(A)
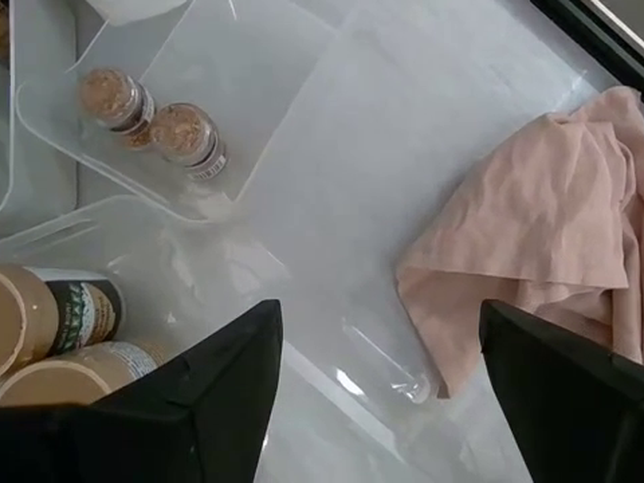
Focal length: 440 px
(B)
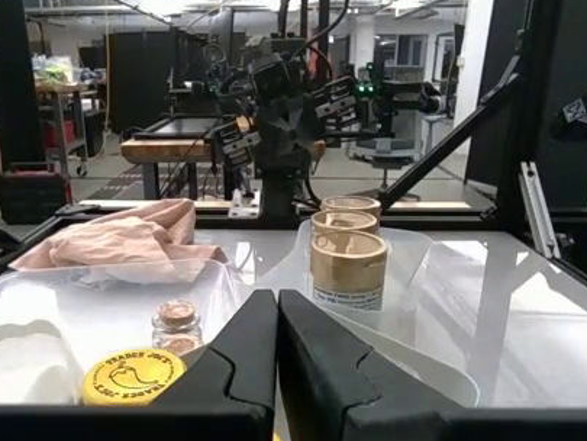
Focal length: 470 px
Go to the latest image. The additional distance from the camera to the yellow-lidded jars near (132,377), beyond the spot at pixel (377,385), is 148 mm.
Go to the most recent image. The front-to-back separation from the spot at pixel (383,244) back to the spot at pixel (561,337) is 111 mm.
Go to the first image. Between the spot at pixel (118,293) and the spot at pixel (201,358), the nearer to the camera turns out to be the spot at pixel (201,358).
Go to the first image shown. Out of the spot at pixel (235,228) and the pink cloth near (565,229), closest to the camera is the pink cloth near (565,229).
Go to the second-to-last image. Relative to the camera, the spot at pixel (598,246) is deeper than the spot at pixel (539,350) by 189 mm.
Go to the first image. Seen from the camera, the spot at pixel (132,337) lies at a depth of 309 mm.
